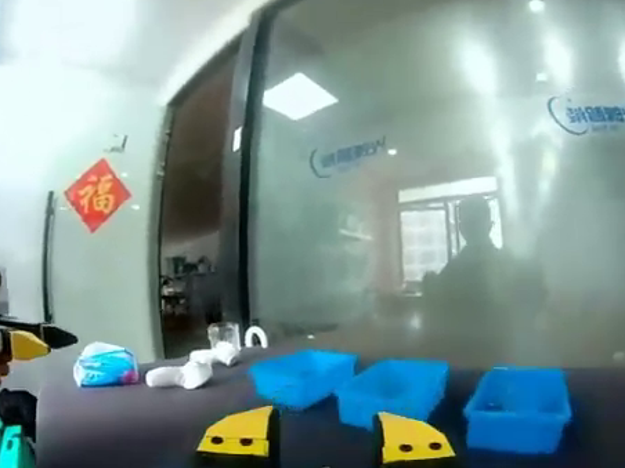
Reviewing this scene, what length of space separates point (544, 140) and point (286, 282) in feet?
2.58

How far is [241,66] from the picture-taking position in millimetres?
1137

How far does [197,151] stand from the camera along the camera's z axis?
1455 mm

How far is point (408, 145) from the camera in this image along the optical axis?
0.67 m

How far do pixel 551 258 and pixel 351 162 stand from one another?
54.0 centimetres

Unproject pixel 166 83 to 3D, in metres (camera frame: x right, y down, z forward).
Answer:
(-1.053, -1.121, 1.733)

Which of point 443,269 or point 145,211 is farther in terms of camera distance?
point 145,211

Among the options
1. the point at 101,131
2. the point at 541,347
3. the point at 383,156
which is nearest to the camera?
the point at 541,347

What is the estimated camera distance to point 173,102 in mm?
1756

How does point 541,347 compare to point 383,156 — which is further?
point 383,156

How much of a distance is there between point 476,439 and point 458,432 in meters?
0.04

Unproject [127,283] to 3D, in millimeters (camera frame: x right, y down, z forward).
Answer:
(-1084, 249, 1453)

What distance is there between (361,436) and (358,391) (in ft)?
0.27

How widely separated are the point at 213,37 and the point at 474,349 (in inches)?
73.50

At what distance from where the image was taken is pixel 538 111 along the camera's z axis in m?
0.46

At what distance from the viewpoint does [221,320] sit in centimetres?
98.4

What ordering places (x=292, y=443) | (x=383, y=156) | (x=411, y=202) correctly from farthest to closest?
1. (x=383, y=156)
2. (x=411, y=202)
3. (x=292, y=443)

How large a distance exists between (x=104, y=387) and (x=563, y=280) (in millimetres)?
917

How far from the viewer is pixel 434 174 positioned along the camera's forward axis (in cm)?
61.8

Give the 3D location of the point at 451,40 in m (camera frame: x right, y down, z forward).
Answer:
(0.355, -0.544, 0.604)

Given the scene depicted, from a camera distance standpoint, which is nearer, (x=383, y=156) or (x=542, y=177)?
(x=542, y=177)

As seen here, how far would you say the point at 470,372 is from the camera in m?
0.47

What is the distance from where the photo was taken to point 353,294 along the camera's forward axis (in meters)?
0.72
